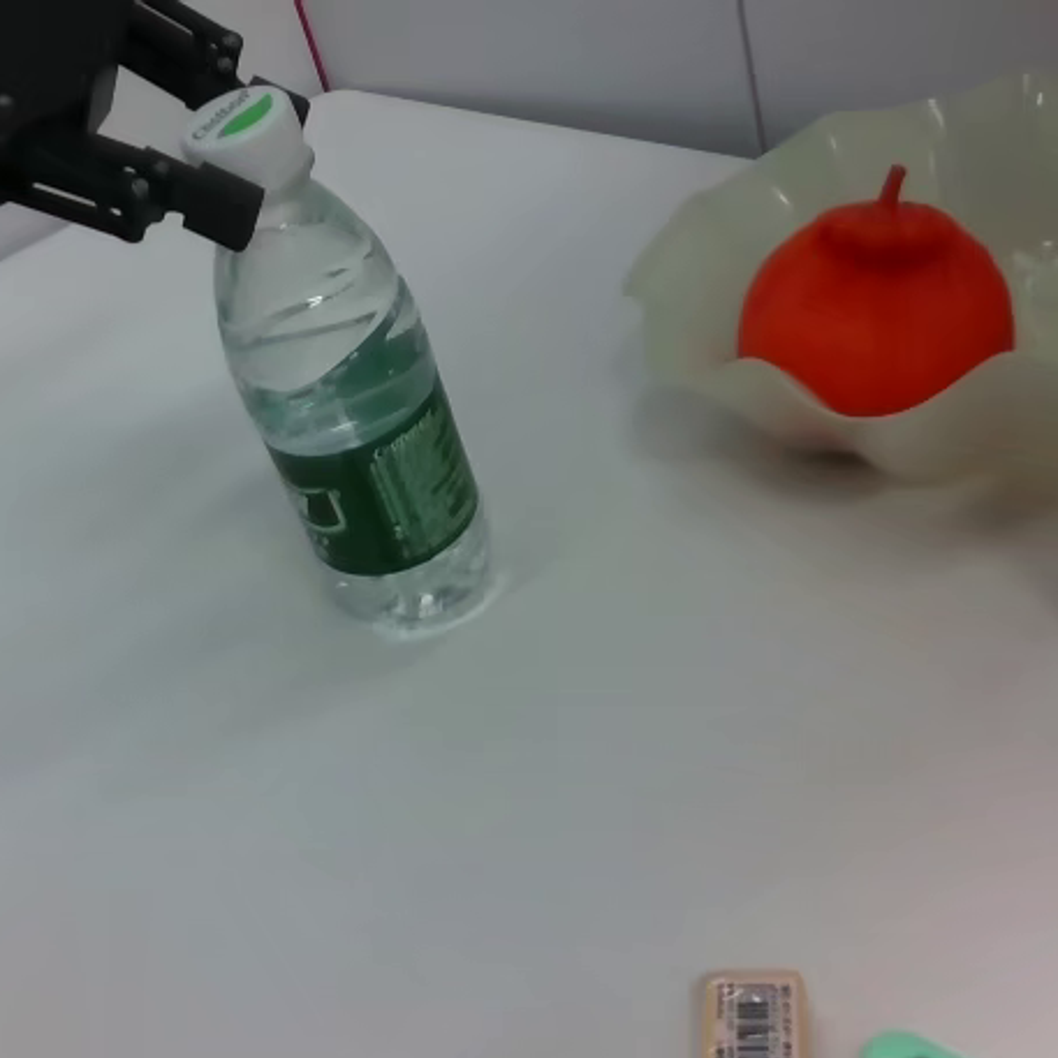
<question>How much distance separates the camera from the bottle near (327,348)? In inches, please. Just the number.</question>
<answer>16.4</answer>
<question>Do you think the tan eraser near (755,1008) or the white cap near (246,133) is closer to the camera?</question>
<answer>tan eraser</answer>
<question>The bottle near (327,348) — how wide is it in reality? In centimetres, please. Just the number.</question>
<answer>6.0</answer>
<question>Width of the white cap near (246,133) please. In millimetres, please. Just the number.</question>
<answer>28</answer>
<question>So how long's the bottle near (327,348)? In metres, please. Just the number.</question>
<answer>0.182</answer>
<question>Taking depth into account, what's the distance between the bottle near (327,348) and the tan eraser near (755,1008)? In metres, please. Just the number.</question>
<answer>0.217</answer>
